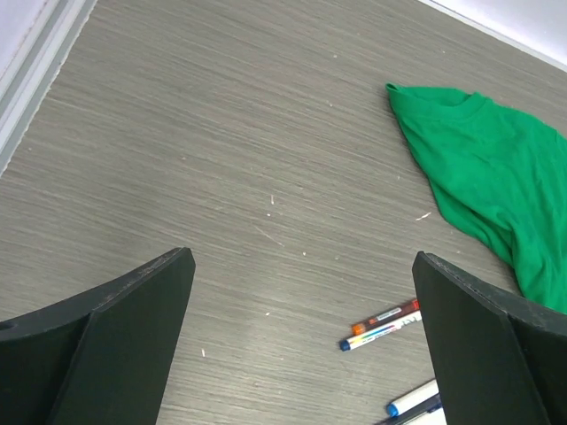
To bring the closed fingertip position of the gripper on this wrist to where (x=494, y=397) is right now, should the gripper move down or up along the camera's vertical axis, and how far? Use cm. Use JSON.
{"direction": "down", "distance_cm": 2.3}

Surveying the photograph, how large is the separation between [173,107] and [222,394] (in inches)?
11.49

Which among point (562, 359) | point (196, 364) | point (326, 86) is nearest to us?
point (562, 359)

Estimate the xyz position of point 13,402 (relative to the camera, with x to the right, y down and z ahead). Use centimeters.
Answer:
(-4.3, 3.1, 6.4)

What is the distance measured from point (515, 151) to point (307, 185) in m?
0.29

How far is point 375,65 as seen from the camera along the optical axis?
495 millimetres

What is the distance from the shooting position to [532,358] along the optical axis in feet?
0.23

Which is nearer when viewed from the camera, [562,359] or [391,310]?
[562,359]

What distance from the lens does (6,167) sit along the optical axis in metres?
0.36

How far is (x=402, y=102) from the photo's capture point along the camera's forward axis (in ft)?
1.50

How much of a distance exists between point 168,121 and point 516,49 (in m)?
0.53

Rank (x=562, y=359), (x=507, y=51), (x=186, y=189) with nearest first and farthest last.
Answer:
(x=562, y=359), (x=186, y=189), (x=507, y=51)

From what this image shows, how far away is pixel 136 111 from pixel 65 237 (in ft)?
0.47

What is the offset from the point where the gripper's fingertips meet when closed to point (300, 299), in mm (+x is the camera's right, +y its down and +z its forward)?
(11, 71, 243)

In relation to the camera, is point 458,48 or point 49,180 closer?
point 49,180

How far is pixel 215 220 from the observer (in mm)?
393

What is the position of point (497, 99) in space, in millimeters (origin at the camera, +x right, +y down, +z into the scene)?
(310, -164, 533)

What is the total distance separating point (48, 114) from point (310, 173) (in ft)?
0.88

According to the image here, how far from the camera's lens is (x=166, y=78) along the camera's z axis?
0.42 m

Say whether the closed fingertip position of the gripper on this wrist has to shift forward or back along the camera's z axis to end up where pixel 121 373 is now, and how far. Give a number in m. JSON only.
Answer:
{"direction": "back", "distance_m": 0.053}

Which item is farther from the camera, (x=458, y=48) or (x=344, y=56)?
(x=458, y=48)

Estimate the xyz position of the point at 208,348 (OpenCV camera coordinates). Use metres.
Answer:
(-0.069, 0.127, 0.360)

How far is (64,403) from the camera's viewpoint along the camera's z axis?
7.4cm

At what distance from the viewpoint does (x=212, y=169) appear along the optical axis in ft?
1.33

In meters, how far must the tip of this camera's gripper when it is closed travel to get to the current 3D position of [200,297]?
0.24

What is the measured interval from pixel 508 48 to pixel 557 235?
0.999 ft

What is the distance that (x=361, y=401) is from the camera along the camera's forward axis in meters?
0.38
